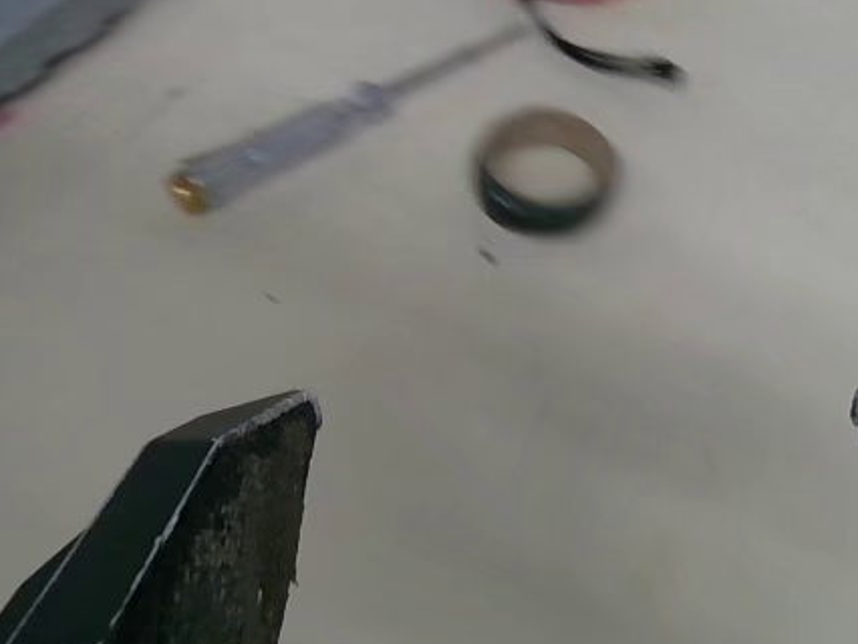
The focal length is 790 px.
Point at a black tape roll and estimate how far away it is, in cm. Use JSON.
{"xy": [532, 127], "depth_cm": 25.2}
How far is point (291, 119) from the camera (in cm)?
24.5
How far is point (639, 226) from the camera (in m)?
0.24
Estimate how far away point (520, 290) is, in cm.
22.2
